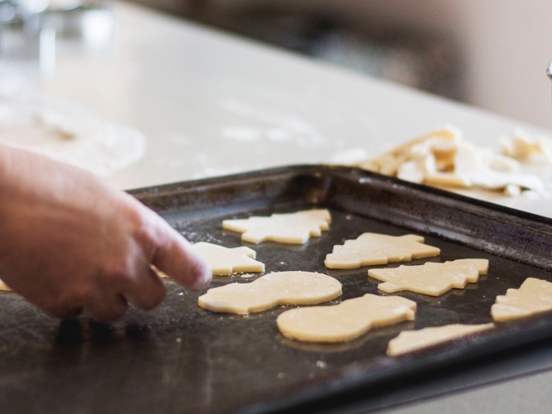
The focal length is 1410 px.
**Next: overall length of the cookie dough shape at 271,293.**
Somewhere around 85 mm.

